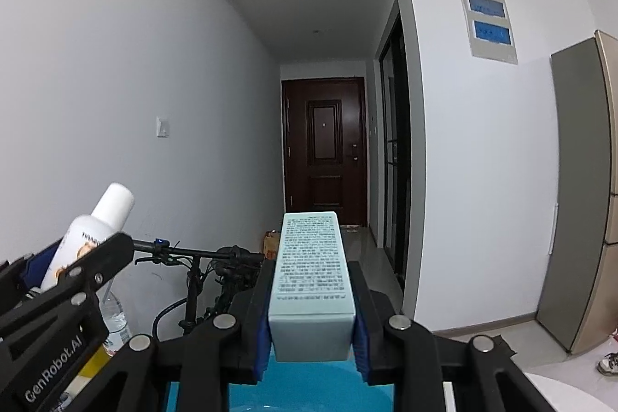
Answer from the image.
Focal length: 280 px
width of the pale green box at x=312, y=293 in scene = 2.7cm
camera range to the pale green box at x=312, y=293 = 9.0cm
